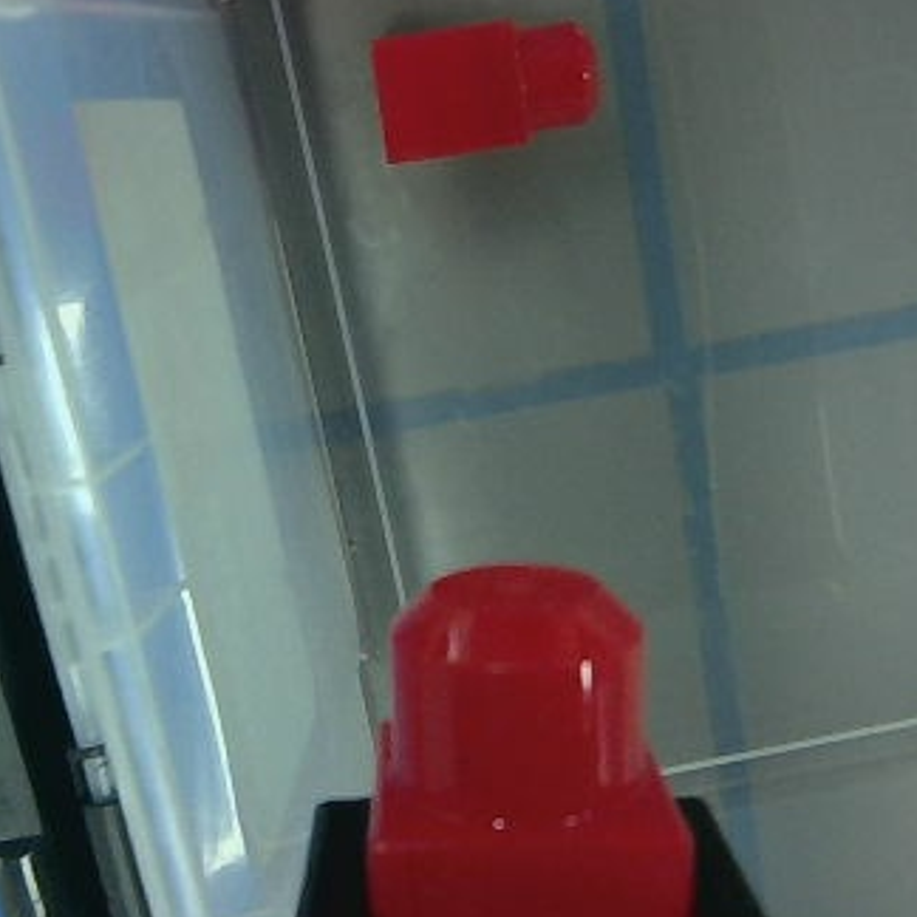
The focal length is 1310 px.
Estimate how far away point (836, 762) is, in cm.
40.8
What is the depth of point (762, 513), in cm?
39.0
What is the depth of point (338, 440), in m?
0.383
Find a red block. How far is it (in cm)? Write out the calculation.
Pixel: (474, 89)
Edge pixels: (381, 101), (594, 71)
Size in the image = sqrt((594 - 381)**2 + (101 - 71)**2) = 215 px
Physical size ~ 5.6 cm
Depth = focal length * physical size / size in the image = 1310 * 5.6 / 215 = 34.1 cm
